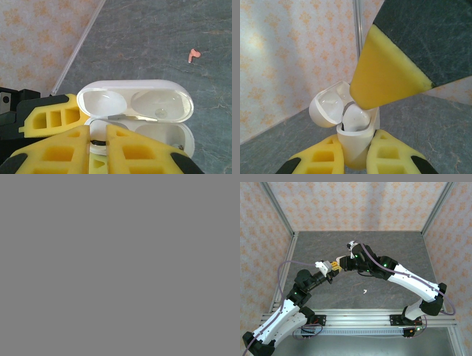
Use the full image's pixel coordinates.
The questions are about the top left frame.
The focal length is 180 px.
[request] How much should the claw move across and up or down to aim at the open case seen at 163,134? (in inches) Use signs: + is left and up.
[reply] -1.4, -0.2
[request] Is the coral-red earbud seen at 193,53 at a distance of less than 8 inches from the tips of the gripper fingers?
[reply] No
